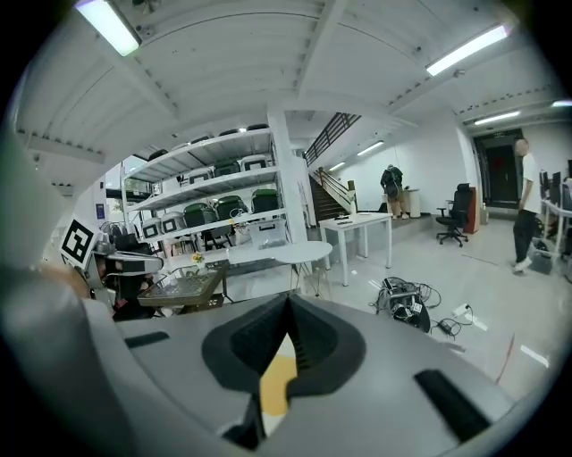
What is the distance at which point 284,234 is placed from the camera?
1552 mm

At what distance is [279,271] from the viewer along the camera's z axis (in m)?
1.94

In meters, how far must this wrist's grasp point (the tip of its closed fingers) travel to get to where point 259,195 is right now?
1.37

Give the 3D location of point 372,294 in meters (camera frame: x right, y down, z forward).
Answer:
(0.936, 0.721, 1.305)

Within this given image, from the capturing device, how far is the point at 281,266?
2105mm

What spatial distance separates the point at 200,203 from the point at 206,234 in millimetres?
680

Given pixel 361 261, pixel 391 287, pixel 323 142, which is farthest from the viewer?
pixel 323 142

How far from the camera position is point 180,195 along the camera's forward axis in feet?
4.22

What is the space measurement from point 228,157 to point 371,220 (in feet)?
6.71

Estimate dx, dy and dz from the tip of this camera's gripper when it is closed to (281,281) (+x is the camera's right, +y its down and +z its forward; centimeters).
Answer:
(-8.5, 60.7, 156.3)

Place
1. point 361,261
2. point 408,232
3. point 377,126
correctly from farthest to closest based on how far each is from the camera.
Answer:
1. point 377,126
2. point 408,232
3. point 361,261

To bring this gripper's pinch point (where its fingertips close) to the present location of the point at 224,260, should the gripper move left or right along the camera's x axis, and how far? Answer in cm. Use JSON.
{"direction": "left", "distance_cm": 65.7}

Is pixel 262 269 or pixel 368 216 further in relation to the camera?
pixel 262 269

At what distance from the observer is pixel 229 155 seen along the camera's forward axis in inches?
63.00

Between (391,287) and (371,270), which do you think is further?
(371,270)

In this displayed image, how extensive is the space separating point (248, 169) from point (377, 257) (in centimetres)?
240.2

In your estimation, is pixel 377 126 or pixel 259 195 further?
pixel 377 126

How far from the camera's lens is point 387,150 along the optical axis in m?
3.60

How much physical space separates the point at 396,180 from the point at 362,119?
1.96 metres

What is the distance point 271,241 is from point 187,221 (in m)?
1.02

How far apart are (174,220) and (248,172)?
3.568 feet

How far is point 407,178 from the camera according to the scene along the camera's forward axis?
3.14 metres

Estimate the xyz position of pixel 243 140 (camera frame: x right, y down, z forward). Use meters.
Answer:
(-0.506, -0.998, 1.301)

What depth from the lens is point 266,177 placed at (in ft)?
5.04

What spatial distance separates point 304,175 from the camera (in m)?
3.98

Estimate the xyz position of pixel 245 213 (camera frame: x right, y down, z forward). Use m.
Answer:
(-0.470, -0.177, 1.407)

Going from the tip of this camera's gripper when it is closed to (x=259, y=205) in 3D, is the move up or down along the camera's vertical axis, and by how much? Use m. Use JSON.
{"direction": "up", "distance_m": 0.311}
